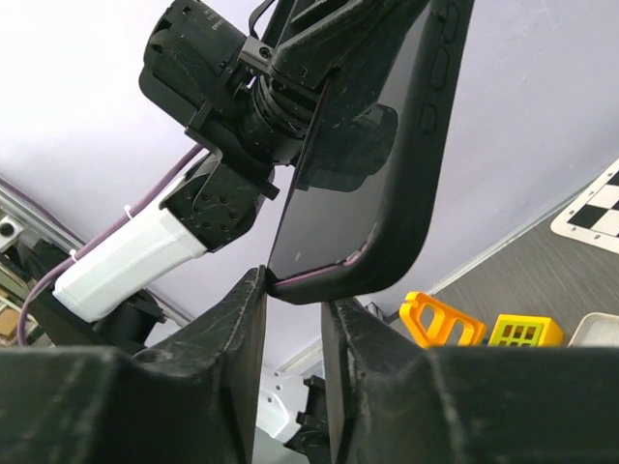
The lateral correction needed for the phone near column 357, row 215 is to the right.
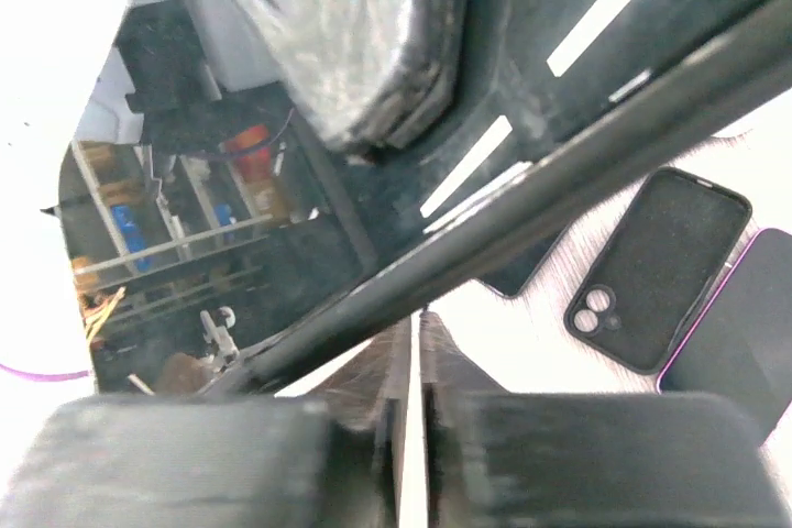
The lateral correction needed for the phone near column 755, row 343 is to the right.
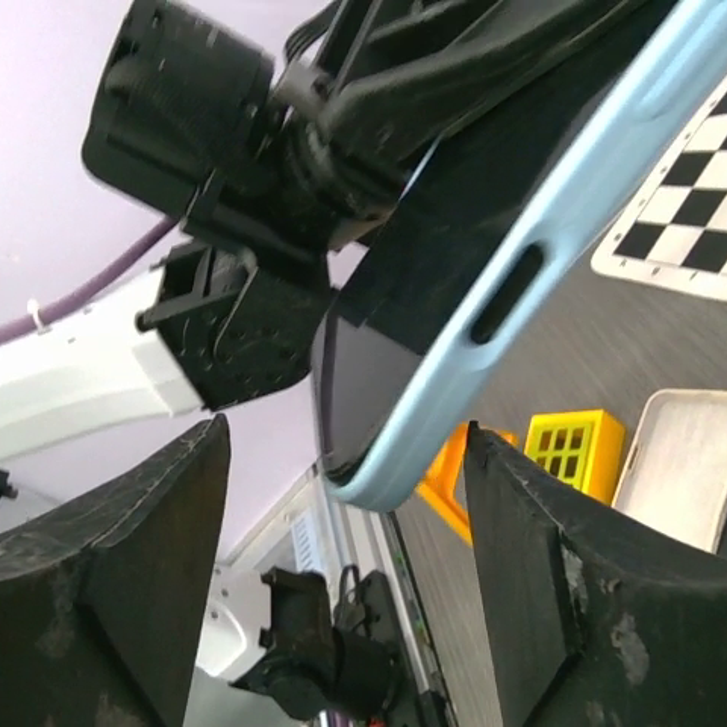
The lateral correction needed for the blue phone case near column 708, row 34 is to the right.
